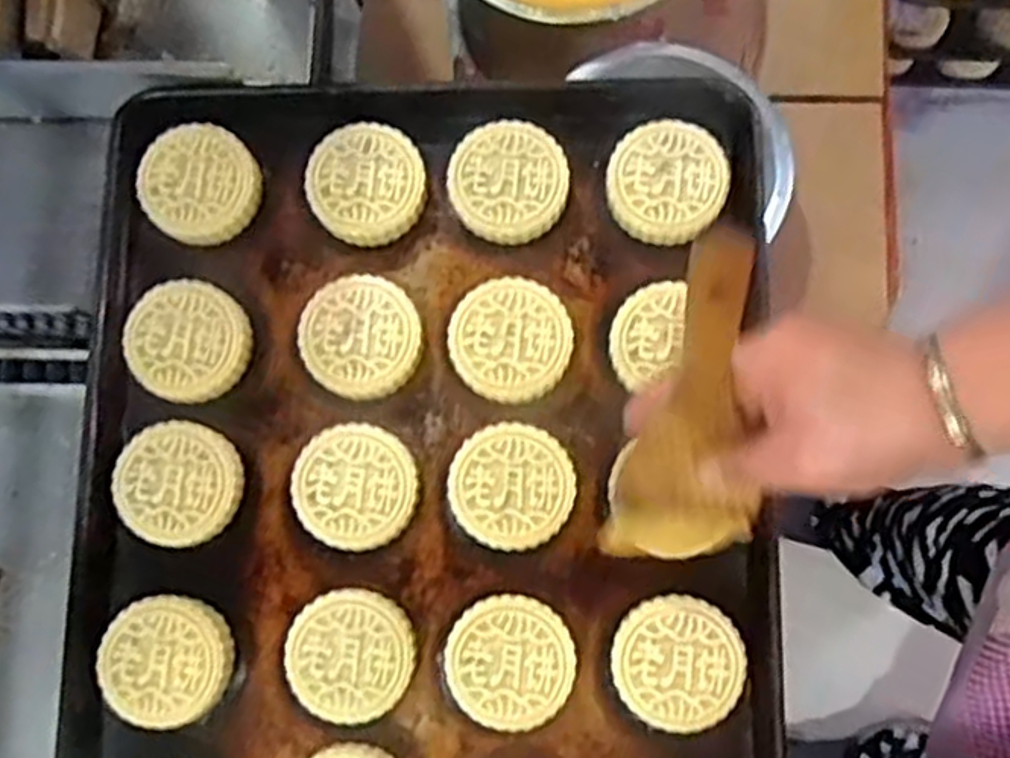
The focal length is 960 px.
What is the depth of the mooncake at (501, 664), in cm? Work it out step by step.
Edge pixels: (507, 593), (507, 734)
Physical span ≈ 7.9 cm
Span in pixels = 734 - 593 = 141 px
Distance = focal length × physical span / span in pixels = 960 × 7.9 / 141 = 53.8 cm
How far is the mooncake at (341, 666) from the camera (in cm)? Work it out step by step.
Edge pixels: (349, 588), (349, 727)
Physical span ≈ 7.9 cm
Span in pixels = 727 - 588 = 139 px
Distance = focal length × physical span / span in pixels = 960 × 7.9 / 139 = 54.6 cm
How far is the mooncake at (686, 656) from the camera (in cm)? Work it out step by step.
Edge pixels: (678, 594), (678, 735)
Physical span ≈ 7.9 cm
Span in pixels = 735 - 594 = 141 px
Distance = focal length × physical span / span in pixels = 960 × 7.9 / 141 = 53.8 cm
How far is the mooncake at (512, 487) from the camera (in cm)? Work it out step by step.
Edge pixels: (446, 487), (577, 487)
Physical span ≈ 7.6 cm
Span in pixels = 577 - 446 = 131 px
Distance = focal length × physical span / span in pixels = 960 × 7.6 / 131 = 55.7 cm
